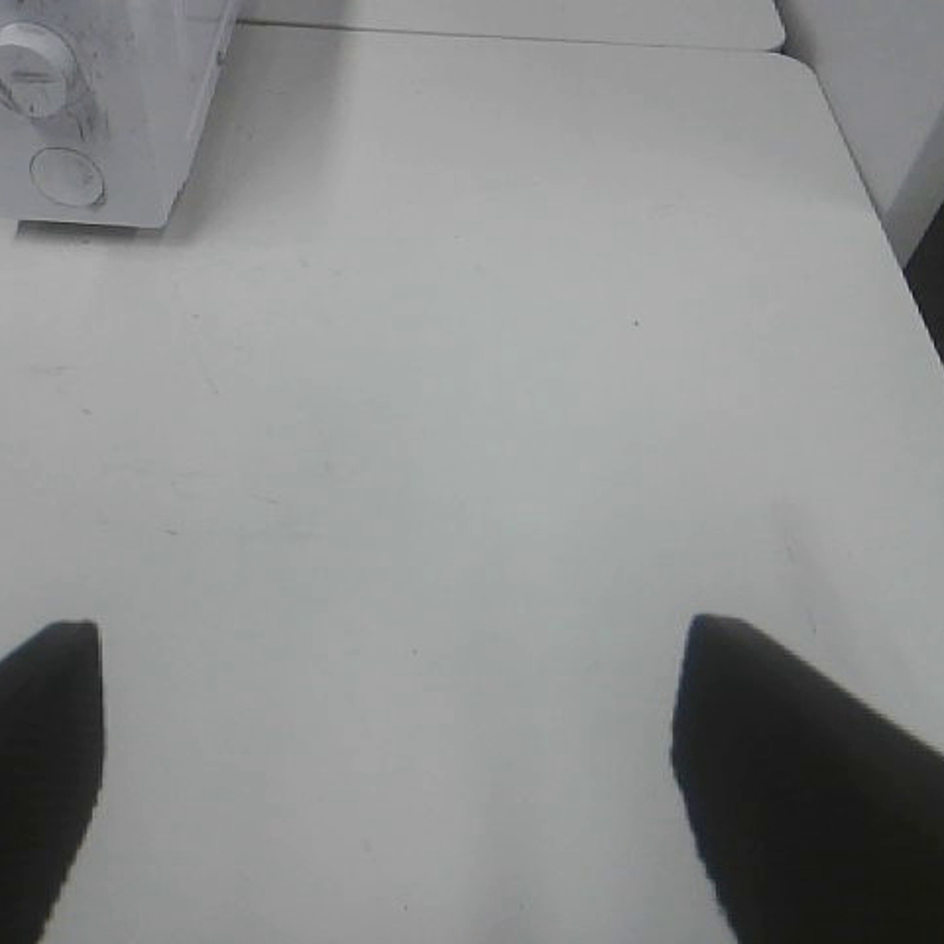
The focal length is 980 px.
Operator: Of right or left, which half of the picture contains the part of the microwave @ (69, 103)?
Robot: Left.
Operator: If a plan requires the round button @ (65, 176) to be right of the gripper in the camera view, is that requirement met?
Robot: No.
Operator: After spinning the image half a turn, is the round button @ (65, 176) on the right-hand side?
Robot: Yes.
Operator: If the right half of the photo were blacked out, could you still see the part of the microwave @ (69, 103)?
Robot: Yes.
